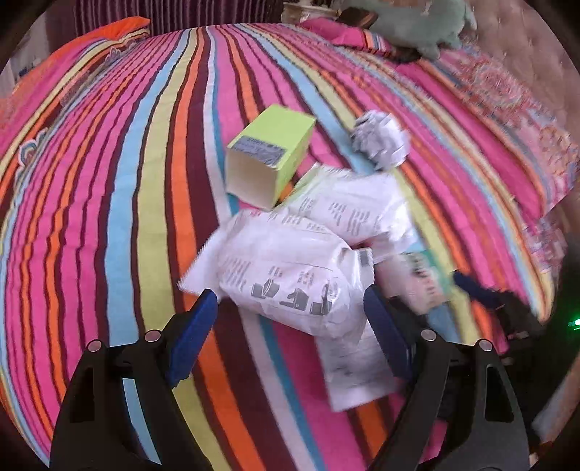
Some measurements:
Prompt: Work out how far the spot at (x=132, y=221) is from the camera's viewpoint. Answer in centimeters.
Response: It's 18.0 centimeters away.

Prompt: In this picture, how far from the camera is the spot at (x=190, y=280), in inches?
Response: 6.2 inches from the camera.

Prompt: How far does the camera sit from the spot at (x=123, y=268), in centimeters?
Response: Its depth is about 15.8 centimeters.

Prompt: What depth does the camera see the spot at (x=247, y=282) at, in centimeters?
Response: The depth is 12.8 centimeters.

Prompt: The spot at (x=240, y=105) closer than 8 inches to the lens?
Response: No

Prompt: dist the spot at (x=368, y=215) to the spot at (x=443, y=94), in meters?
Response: It's about 0.615 meters.

